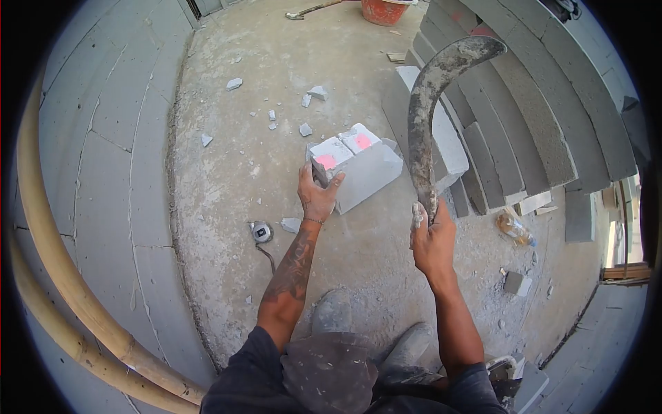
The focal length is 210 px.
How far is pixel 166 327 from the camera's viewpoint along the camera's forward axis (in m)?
0.40

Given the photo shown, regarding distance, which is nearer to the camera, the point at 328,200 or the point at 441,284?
the point at 441,284

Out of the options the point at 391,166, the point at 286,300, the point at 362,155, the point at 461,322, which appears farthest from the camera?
the point at 391,166

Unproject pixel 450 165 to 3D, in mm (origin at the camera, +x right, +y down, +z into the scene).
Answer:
(260, -106, 411)

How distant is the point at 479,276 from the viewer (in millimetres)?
561

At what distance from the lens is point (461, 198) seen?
0.59 m

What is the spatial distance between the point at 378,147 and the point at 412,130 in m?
0.15

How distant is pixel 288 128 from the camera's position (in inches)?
24.74

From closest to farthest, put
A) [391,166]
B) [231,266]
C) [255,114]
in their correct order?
[391,166], [231,266], [255,114]

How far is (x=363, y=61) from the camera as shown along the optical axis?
66.0cm

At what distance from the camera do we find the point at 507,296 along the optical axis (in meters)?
0.54

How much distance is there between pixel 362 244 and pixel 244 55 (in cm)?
90.1

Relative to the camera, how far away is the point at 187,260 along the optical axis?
0.57 m

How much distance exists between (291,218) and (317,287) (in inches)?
8.11

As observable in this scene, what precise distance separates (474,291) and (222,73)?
1.27 m

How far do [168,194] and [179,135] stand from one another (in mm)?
242

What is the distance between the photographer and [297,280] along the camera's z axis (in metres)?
0.38

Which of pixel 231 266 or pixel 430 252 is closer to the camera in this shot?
pixel 430 252

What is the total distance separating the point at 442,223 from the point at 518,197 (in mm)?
327

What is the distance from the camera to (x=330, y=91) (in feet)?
2.11

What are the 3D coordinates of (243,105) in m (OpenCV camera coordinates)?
(-0.322, -0.387, 0.640)

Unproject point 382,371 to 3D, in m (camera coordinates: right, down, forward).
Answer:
(0.134, 0.433, 0.450)
